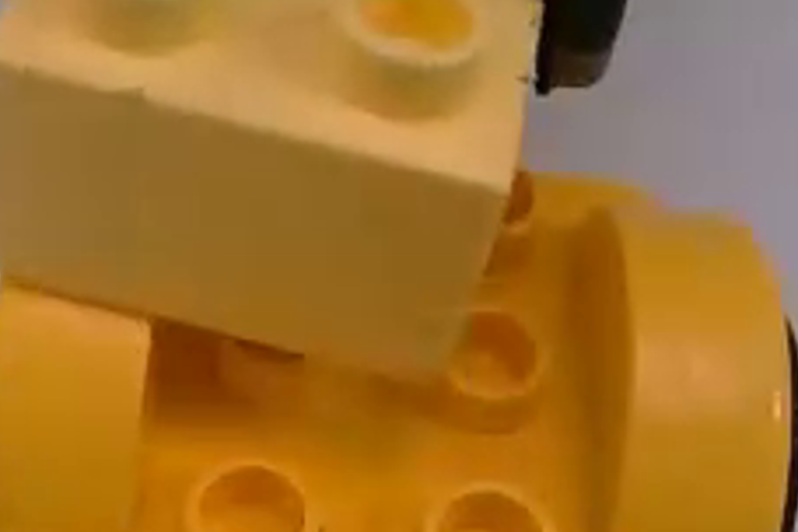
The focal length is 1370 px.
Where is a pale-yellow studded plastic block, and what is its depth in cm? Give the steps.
Pixel: (253, 71)
Endpoints: (6, 3), (520, 127)
Apparent size = √((520 − 6)² + (127 − 3)²) = 529 px
Physical size ≈ 3.2 cm
Distance = focal length × physical size ÷ apparent size = 1370 × 3.2 ÷ 529 = 8.3 cm
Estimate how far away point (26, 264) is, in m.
0.091
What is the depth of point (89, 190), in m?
0.086
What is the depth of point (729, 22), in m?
0.166
